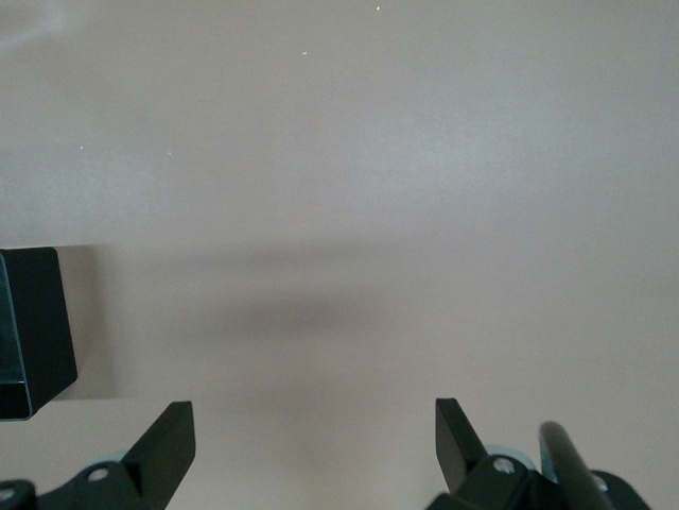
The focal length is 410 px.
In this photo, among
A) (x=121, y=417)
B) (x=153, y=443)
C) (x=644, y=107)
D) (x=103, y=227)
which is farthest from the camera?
(x=121, y=417)

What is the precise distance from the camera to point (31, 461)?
70.1 cm

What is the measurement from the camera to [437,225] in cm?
58.0

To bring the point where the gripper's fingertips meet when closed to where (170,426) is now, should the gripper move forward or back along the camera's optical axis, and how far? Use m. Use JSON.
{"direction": "back", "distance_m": 0.032}

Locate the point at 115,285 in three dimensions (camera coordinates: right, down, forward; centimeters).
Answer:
(-35.5, 4.5, 63.8)

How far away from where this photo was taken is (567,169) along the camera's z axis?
55.3 centimetres

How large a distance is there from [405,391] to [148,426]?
1.391 ft

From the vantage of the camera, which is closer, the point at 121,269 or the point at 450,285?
the point at 450,285

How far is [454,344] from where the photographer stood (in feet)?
1.979

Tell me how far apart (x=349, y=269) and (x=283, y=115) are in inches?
9.35

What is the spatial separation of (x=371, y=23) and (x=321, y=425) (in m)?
0.589

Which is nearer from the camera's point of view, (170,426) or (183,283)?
(170,426)

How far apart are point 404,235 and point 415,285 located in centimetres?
7.4

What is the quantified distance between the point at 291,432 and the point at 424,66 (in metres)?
0.577

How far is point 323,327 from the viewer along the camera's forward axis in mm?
618

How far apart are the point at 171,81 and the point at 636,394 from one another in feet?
2.651

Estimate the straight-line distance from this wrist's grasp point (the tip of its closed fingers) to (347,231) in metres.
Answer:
0.440

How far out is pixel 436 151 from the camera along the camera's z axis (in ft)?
1.853

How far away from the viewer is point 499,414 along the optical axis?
613mm

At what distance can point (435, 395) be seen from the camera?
24.32 inches

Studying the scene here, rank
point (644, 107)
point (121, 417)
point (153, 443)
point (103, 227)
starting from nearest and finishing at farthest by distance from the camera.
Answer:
point (153, 443) < point (644, 107) < point (103, 227) < point (121, 417)

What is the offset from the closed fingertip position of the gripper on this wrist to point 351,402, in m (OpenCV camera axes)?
(0.025, 0.164, 0.468)

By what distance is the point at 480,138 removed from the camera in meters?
0.557

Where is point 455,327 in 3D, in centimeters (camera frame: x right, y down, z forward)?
(16.6, 10.4, 59.9)

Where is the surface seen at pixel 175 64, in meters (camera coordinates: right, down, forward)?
(-0.237, -0.273, 0.579)

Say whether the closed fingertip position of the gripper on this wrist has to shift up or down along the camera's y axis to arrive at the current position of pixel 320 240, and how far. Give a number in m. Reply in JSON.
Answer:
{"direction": "up", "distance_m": 0.083}

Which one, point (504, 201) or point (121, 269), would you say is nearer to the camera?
point (504, 201)
